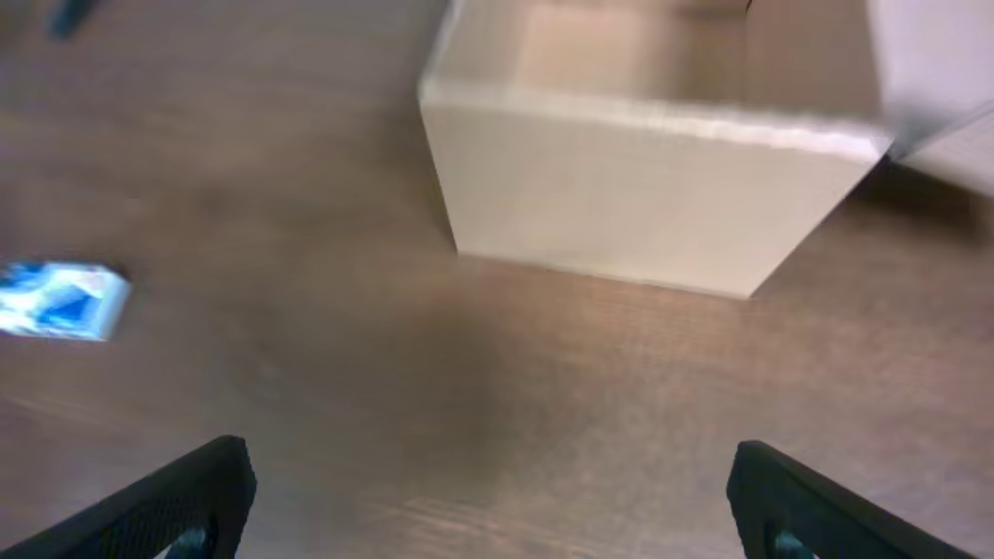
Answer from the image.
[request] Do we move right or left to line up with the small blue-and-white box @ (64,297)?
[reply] It's left for the small blue-and-white box @ (64,297).
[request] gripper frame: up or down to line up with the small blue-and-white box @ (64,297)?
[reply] Shift down.
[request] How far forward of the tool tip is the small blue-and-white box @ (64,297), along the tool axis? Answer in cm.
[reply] Around 14 centimeters forward.
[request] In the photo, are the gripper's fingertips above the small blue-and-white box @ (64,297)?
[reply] No.
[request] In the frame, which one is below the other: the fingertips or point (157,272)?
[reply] In the frame, the fingertips are below point (157,272).
